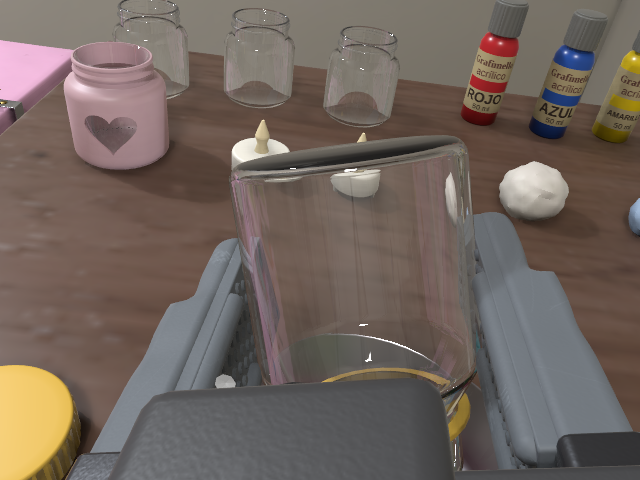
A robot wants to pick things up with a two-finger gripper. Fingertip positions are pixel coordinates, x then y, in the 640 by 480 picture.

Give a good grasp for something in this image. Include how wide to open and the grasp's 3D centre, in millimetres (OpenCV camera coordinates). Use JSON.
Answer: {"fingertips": [[468, 174], [597, 227]], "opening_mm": 84, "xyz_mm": [132, -25, 349]}

